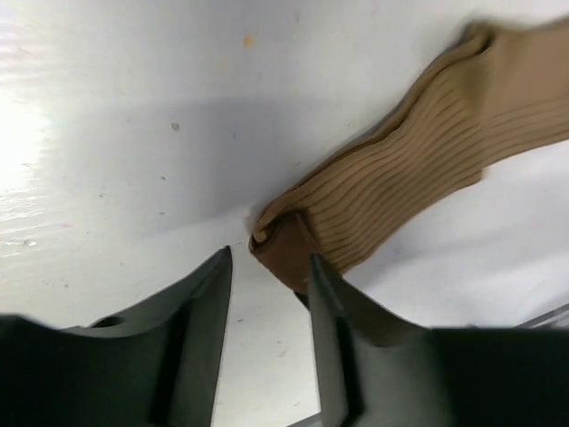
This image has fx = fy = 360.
What's the straight distance from point [64, 250] over to the folded cuff at [285, 241] in cm? Answer: Approximately 10.0 centimeters.
What is the Euclidean distance between point [491, 114] and point [372, 189] in cm? Answer: Approximately 8.2 centimeters.
From where the camera stands, is point [76, 70] or point [519, 44] closer? Answer: Point [76, 70].
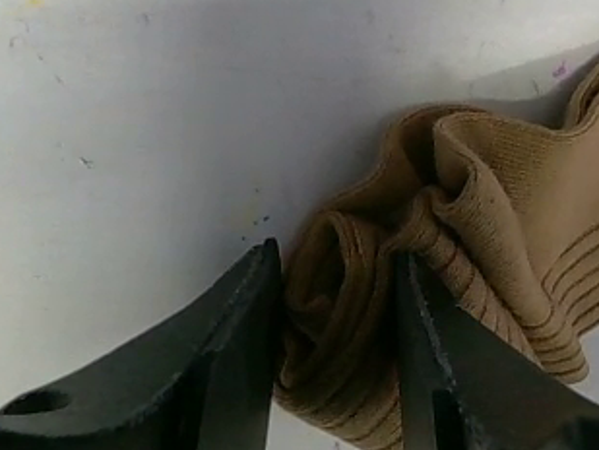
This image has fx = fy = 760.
What's the straight distance from point [175, 346] over to point [227, 355] in cm? Answer: Approximately 0.7 centimeters.
What is the Euclidean distance between point [84, 22] and point [245, 28] in cm? Answer: Approximately 2.7 centimeters.
From where the camera stands, is point [227, 355] or point [245, 28] closer? Answer: Point [227, 355].
